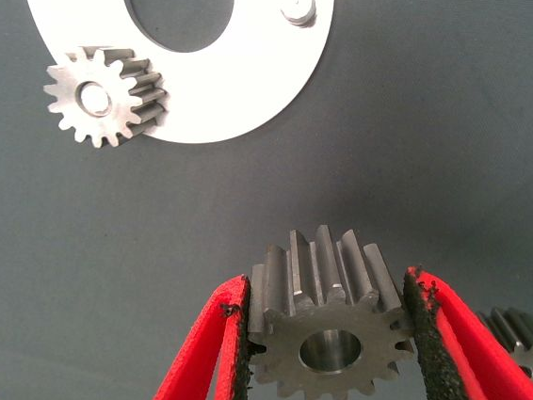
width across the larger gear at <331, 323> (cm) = 4
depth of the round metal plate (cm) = 17
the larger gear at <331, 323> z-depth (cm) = 8
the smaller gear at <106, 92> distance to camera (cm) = 15
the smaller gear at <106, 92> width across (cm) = 4
